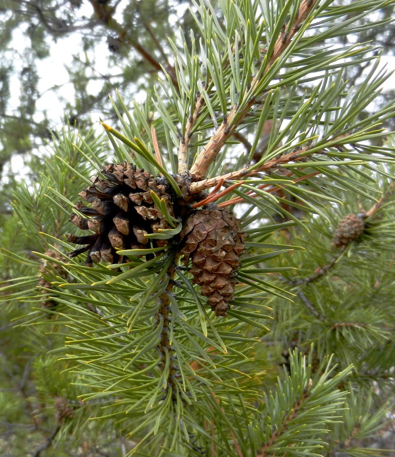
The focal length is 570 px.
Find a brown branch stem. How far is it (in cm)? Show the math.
Position in the image: (166, 332)
Edges: (169, 267), (173, 395)
Apparent size = sqrt((173 - 169)^2 + (395 - 267)^2) = 128 px
Real size ≈ 5.7 cm
Depth = focal length * real size / apparent size = 570 * 5.7 / 128 = 25.4 cm
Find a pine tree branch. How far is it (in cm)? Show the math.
Position in the image: (253, 171)
Edges: (189, 189), (337, 138)
Apparent size = sqrt((337 - 189)^2 + (189 - 138)^2) = 157 px
Real size ≈ 6.2 cm
Depth = focal length * real size / apparent size = 570 * 6.2 / 157 = 22.5 cm
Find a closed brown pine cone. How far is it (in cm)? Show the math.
Position in the image: (213, 253)
Edges: (209, 204), (220, 315)
Apparent size = sqrt((220 - 209)^2 + (315 - 204)^2) = 112 px
Real size ≈ 4.4 cm
Depth = focal length * real size / apparent size = 570 * 4.4 / 112 = 22.4 cm
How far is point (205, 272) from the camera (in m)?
0.229
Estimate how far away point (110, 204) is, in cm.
22.4
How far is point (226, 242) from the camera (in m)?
0.224
